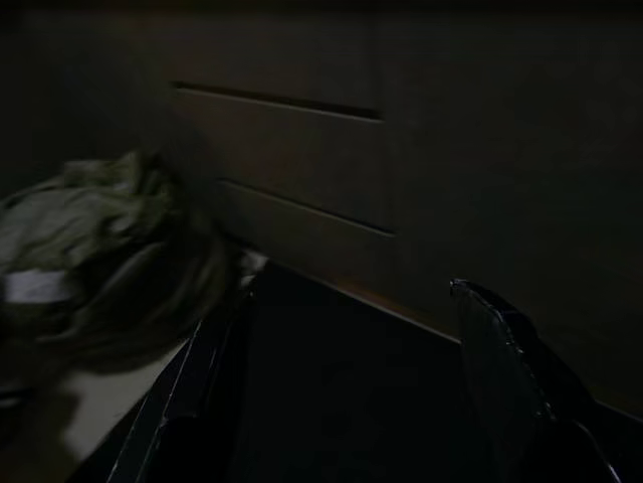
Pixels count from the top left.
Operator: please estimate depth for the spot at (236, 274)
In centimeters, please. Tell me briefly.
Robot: The distance between the lens and the spot at (236, 274) is 122.4 centimeters.
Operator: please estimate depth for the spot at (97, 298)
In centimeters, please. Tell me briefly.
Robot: The distance between the lens and the spot at (97, 298) is 93.1 centimeters.
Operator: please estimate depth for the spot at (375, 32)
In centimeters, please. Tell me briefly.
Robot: The distance between the lens and the spot at (375, 32) is 54.1 centimeters.
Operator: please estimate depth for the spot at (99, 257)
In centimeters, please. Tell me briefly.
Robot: The distance between the lens and the spot at (99, 257) is 90.7 centimeters.
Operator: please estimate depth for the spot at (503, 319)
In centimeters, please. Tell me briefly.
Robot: The distance between the lens and the spot at (503, 319) is 8.7 centimeters.
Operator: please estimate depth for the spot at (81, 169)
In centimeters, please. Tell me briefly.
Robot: The distance between the lens and the spot at (81, 169) is 107.7 centimeters.
